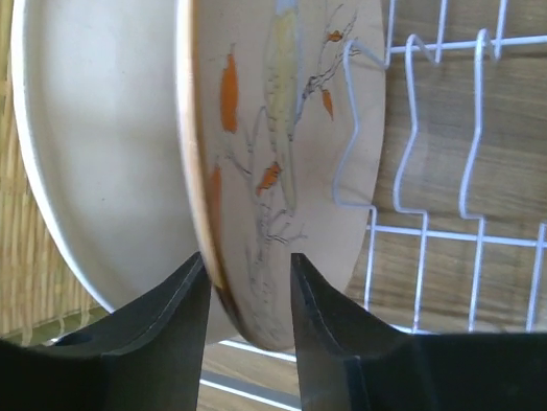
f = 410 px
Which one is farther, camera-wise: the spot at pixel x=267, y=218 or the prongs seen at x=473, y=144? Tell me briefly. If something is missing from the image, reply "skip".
My answer is the prongs seen at x=473, y=144.
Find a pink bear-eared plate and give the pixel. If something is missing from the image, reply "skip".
skip
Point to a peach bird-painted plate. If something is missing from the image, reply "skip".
x=285, y=134
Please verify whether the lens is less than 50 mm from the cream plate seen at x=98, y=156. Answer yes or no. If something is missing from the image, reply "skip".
No.
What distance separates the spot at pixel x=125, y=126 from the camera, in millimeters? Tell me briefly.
Looks like 122 mm.
